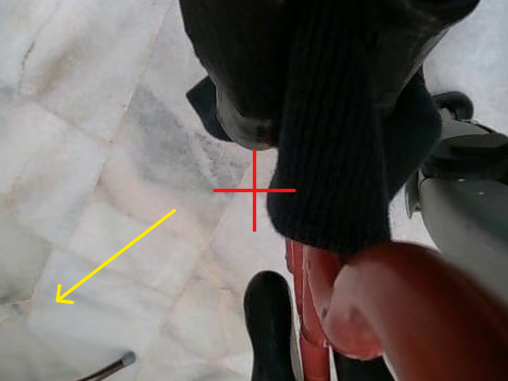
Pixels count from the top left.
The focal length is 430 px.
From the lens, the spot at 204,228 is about 82.3 cm away.
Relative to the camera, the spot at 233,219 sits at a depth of 80.6 cm.
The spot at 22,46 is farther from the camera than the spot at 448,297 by 70.4 cm.
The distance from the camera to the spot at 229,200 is 79.3 cm.
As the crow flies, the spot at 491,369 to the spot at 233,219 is 76.2 cm.
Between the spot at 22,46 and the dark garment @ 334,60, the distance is 84.8 cm.
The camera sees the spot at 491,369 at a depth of 4.8 cm.
